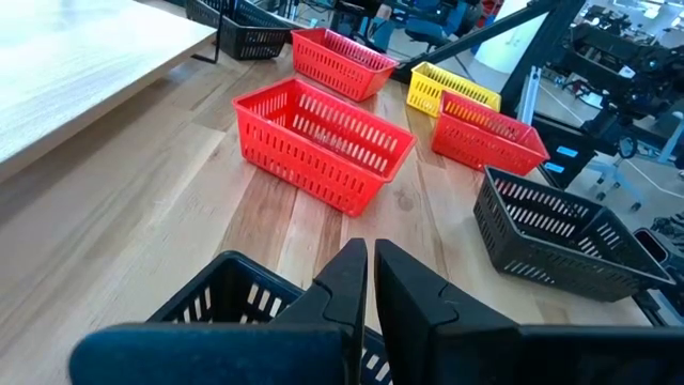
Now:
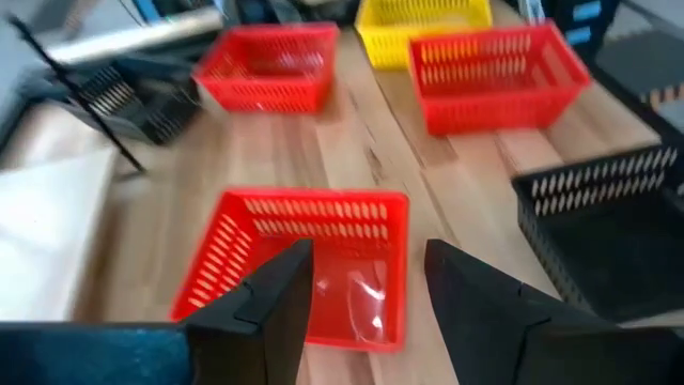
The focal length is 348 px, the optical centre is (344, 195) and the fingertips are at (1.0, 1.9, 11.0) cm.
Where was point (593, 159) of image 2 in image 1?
[538, 183]
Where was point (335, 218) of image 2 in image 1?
[355, 137]
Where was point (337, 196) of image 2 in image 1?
[369, 119]
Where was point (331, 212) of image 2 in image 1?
[357, 131]
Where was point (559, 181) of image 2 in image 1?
[512, 188]
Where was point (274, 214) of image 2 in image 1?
[314, 114]
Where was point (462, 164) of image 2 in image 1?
[447, 171]
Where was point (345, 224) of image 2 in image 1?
[360, 145]
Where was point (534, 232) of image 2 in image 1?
[487, 205]
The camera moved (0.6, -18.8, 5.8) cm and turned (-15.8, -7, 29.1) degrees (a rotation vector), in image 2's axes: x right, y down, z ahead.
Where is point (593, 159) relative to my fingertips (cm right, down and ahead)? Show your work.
Match in image 1: (538, 183)
Lens distortion: small
Corrected for the turn = (538, 183) rotated by (15.8, 7, -29.1) degrees = (555, -42)
Disparity in y = -42 - 159 = -201 px
Pixels from centre = -42 - 195 = -237 px
Depth = (focal length * move down - pixels from centre * move ahead) / disparity = (348 * (-18.8) - (-237) * 5.8) / (-201) = (-6542.4 - (-1374.6)) / (-201) = -5167.8 / (-201) = 25.7 cm
Right of the camera ≈ 18.7 cm
Down from the camera ≈ -2.7 cm
Offset = (right, down, depth) - fingertips = (18.7, -2.7, 25.7) - (1.0, 1.9, 11.0) = (17.7, -4.6, 14.7) cm
Between the fingers? no
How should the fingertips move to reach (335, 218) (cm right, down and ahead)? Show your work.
Match in image 1: (355, 137)
Lens distortion: small
Corrected for the turn = (355, 137) rotated by (15.8, 7, -29.1) degrees = (341, 25)
Disparity in y = 25 - 218 = -193 px
Pixels from centre = 25 - 195 = -170 px
Depth = (focal length * move down - pixels from centre * move ahead) / disparity = (348 * (-18.8) - (-170) * 5.8) / (-193) = (-6542.4 - (-986)) / (-193) = -5556.4 / (-193) = 28.8 cm
Right of the camera = (x - centre x) * depth / focal length = (335 - 344) * 28.8 / 348 = -0.7 cm
Down from the camera = (y - centre y) * depth / focal length = (218 - 195) * 28.8 / 348 = 1.9 cm
Offset = (right, down, depth) - fingertips = (-0.7, 1.9, 28.8) - (1.0, 1.9, 11.0) = (-1.7, 0.0, 17.8) cm
Between the fingers? no
